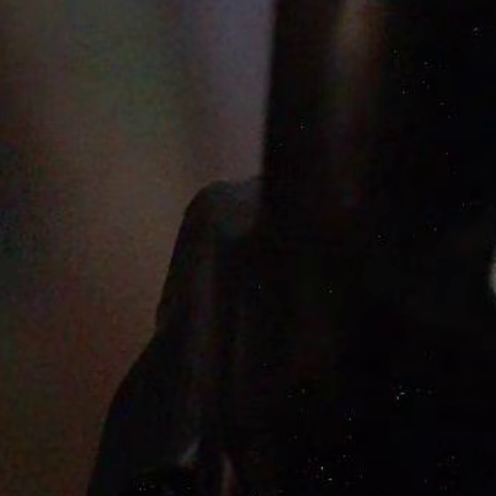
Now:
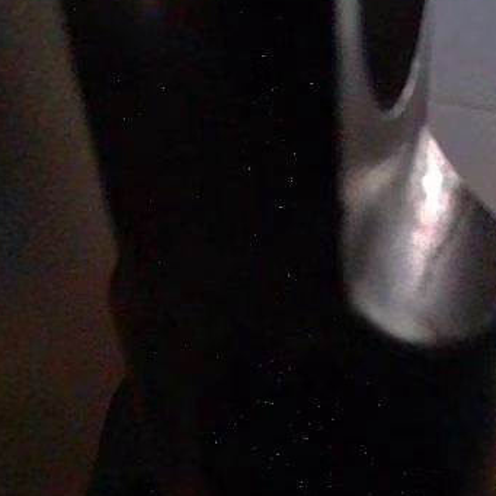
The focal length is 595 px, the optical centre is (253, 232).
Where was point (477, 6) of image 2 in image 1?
hidden
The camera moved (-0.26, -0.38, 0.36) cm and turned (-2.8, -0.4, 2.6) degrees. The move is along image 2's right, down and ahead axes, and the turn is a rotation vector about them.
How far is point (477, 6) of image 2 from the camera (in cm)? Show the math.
Same point in image 1: hidden, so can't triangulate
Depth: about 58.6 cm
